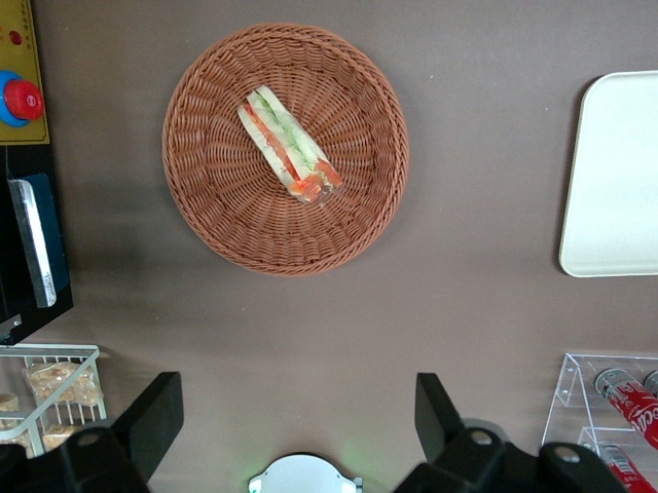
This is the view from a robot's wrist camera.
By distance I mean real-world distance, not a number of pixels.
The distance from point (314, 225) to point (495, 402) is 16.3in.
Of the two, point (494, 244) and point (495, 402), the farther is point (495, 402).
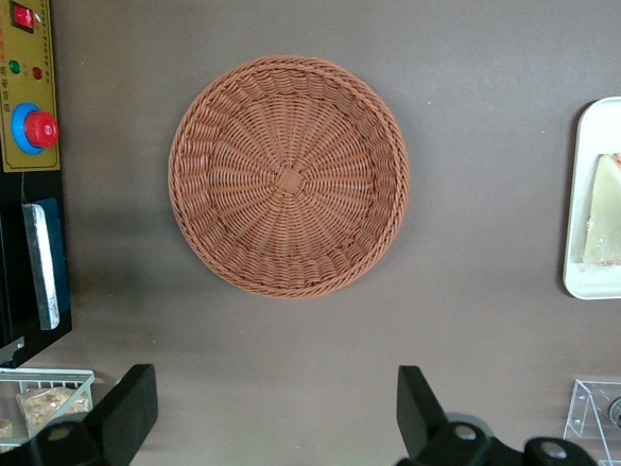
The distance from point (122, 142) to point (550, 130) is 21.9in.
Of the two, point (171, 459) and point (415, 147), the farther is point (171, 459).
